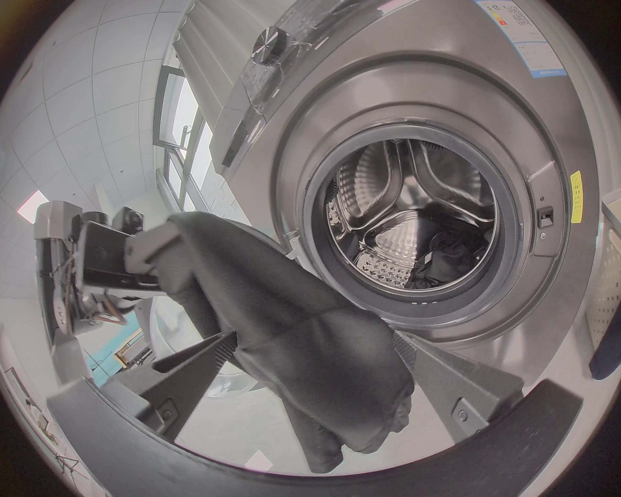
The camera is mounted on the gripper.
The z-distance from the camera to the spot at <231, 178> is 335 millimetres.
Depth comparison of the spot at <435, 136> and the spot at <169, 141>: the farther is the spot at <169, 141>.
The range from the camera to the spot at <248, 182> is 307 millimetres.
The nearer to the camera, of the spot at <300, 180> and the spot at <364, 250>, is the spot at <300, 180>.
From the viewpoint of this photo, the spot at <385, 160> is 403 millimetres away.
The straight-line distance between the spot at <385, 160> and the spot at <169, 141> is 3229 millimetres.
The vector from the spot at <435, 136> to the spot at <231, 178> has a length of 368 millimetres.
